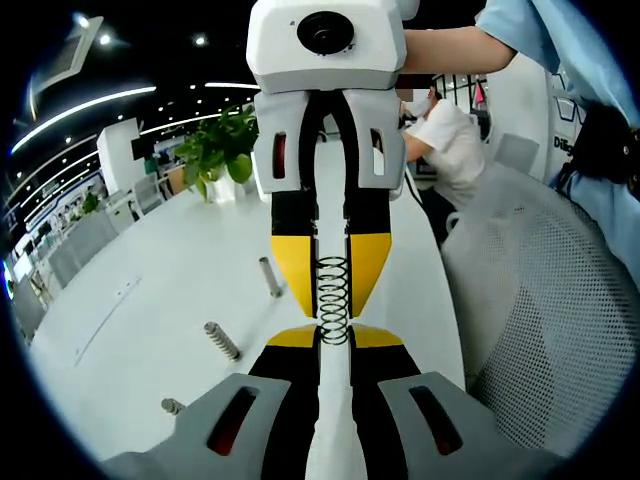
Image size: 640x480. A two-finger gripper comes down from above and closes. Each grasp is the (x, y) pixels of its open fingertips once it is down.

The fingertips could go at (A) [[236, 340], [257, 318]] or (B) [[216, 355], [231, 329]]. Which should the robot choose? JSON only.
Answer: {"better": "B", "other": "finger_hits_object"}

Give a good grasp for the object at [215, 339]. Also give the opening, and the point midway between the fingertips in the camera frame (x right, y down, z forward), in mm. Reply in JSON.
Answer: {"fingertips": [[201, 342], [249, 343]], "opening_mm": 58, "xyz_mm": [-105, 110, 172]}

